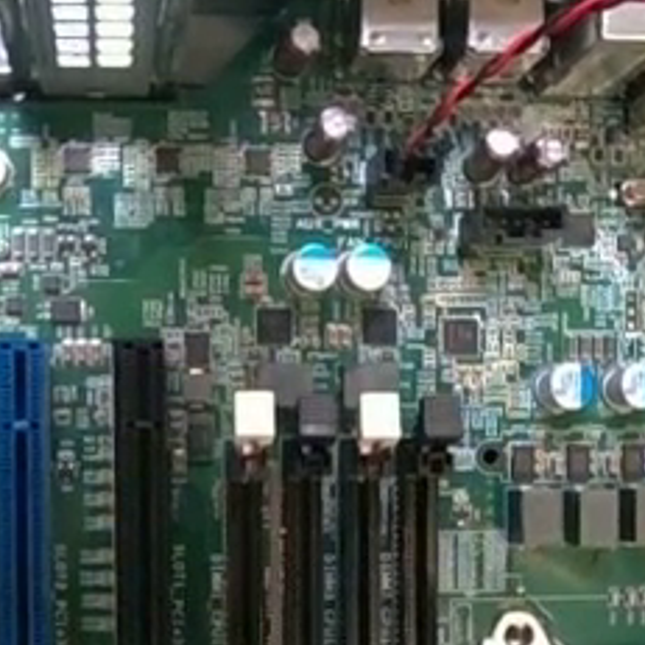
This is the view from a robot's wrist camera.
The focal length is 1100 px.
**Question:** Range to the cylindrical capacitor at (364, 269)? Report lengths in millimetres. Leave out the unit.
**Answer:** 187

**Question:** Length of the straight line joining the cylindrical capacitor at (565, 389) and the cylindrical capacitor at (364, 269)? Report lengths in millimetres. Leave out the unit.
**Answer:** 41

